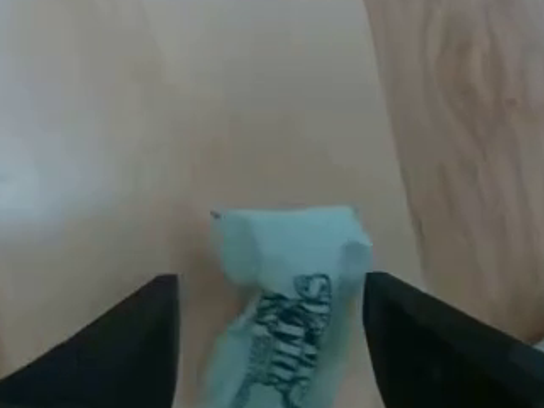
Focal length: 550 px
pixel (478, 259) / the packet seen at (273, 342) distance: 5 cm.
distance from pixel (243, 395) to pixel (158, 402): 3 cm.
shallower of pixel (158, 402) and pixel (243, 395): Pixel (158, 402).
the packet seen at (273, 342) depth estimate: 11 cm.
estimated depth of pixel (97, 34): 11 cm.
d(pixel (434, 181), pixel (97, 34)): 8 cm.
